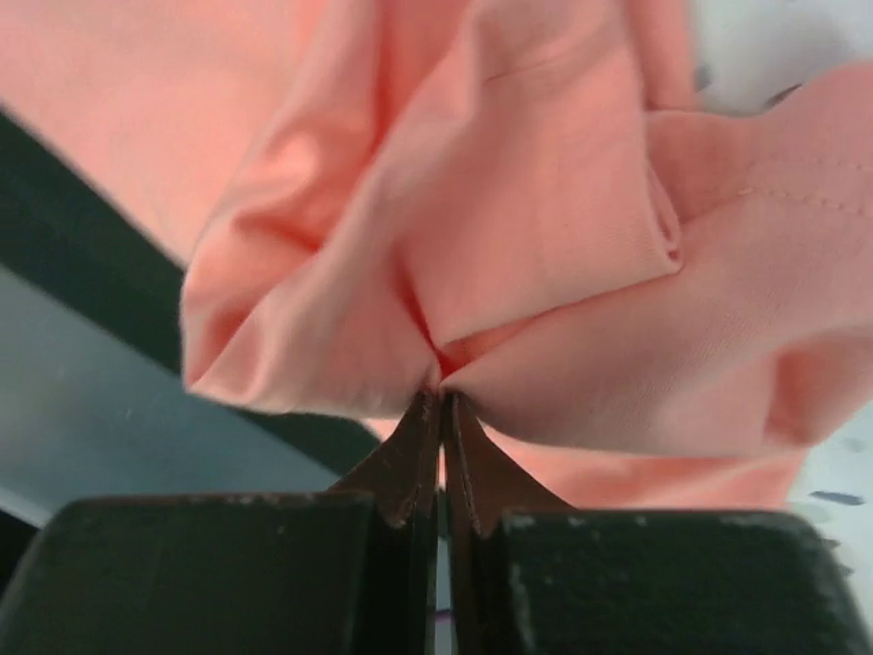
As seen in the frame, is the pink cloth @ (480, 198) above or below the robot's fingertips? In the frame, the pink cloth @ (480, 198) is above the robot's fingertips.
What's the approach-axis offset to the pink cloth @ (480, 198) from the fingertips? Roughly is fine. The pink cloth @ (480, 198): 3 cm.
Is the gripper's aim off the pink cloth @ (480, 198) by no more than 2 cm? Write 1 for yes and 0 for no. 0
